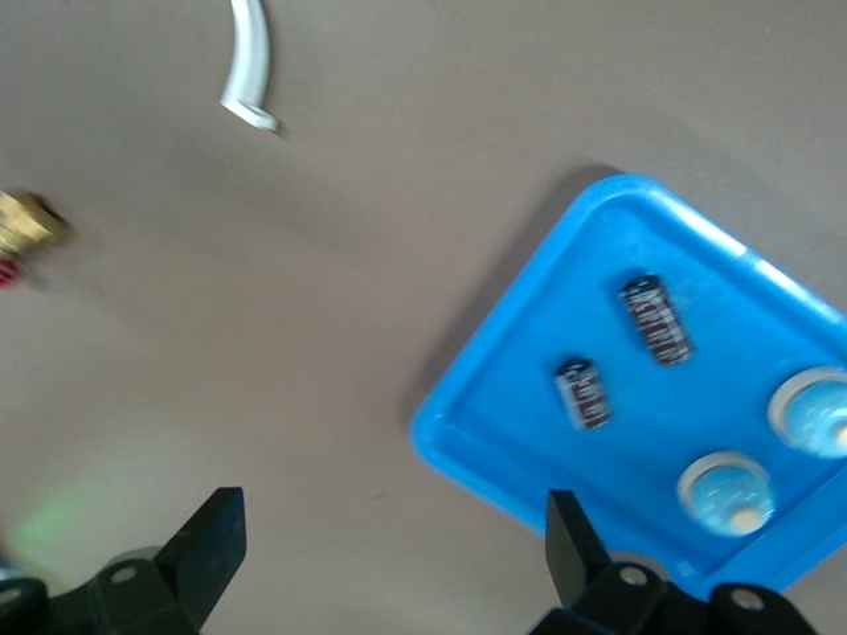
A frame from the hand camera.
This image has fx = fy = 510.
Q1. Suppose a fan blew on the electrolytic capacitor at 645,296 from the side that faces the centre of the picture. Which way would it get pushed, right or left?
A1. right

Q2. Someone sees this photo directly on a screen. Which half, left or right, should they look at to find the electrolytic capacitor at 645,296?
A2. right

Q3. In a top-to-bottom list of what's in the photo, would the electrolytic capacitor at 645,296 be placed ahead of the white curved bracket at 242,98?
A3. no

Q4. Trimming the image from the bottom edge upward, which of the electrolytic capacitor at 645,296 or the white curved bracket at 242,98 stays visible longer?
A4. the white curved bracket

